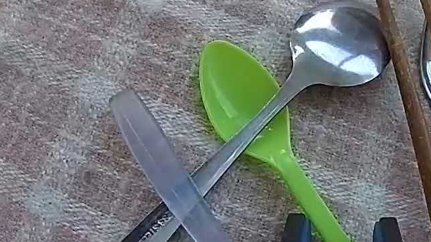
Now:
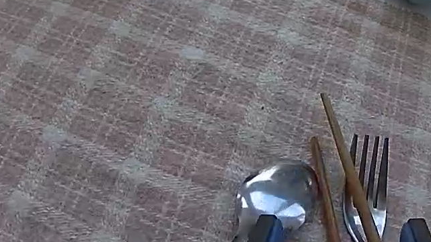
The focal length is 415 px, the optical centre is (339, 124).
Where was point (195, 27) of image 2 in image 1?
out of view
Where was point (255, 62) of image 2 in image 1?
out of view
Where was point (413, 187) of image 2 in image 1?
out of view
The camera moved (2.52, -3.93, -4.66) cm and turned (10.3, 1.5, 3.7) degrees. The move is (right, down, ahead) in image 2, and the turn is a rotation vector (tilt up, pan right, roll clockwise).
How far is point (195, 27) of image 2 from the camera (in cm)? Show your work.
Match in image 1: out of view, so can't triangulate
Depth ≈ 23.5 cm
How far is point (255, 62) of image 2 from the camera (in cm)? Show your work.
Match in image 1: out of view, so can't triangulate
Depth ≈ 23.8 cm
